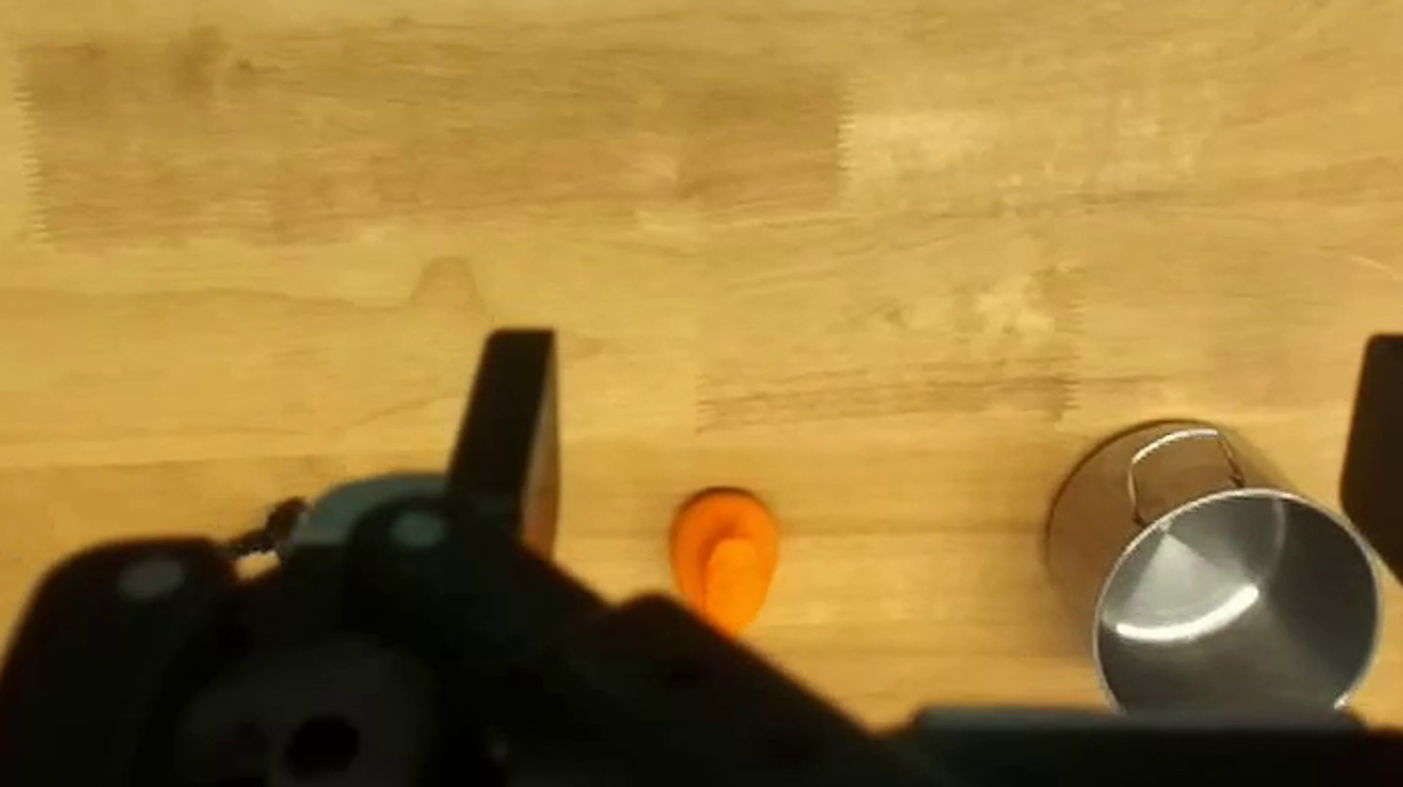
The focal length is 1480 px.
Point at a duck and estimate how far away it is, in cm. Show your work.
Pixel: (723, 557)
Opposite edges: (669, 538), (776, 574)
Apparent size = sqrt((776 - 669)^2 + (574 - 538)^2) = 113 px
Physical size ≈ 4.0 cm
Distance from the camera = focal length * physical size / apparent size = 1480 * 4.0 / 113 = 52.4 cm
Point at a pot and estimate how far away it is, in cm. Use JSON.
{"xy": [1244, 601], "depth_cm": 54.5}
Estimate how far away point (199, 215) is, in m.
0.505
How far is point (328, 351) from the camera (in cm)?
51.6
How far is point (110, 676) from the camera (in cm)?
9.7
